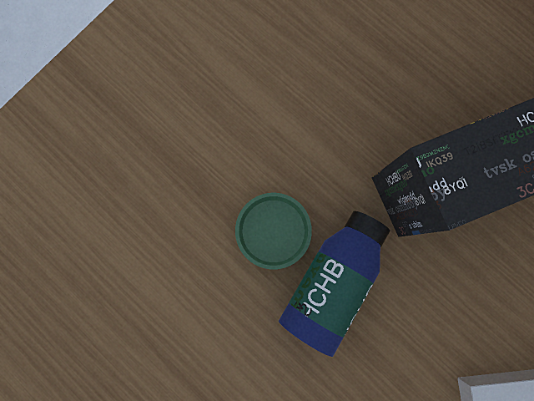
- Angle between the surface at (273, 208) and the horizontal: 0 degrees
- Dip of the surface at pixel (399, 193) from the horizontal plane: 90 degrees
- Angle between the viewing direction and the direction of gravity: 8 degrees
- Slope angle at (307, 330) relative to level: 13 degrees
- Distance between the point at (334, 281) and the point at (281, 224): 0.068 meters
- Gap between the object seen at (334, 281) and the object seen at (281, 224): 0.010 meters
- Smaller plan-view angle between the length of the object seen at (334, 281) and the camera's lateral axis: 59 degrees
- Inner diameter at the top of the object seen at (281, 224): 0.054 meters
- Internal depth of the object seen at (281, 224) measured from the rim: 0.007 meters
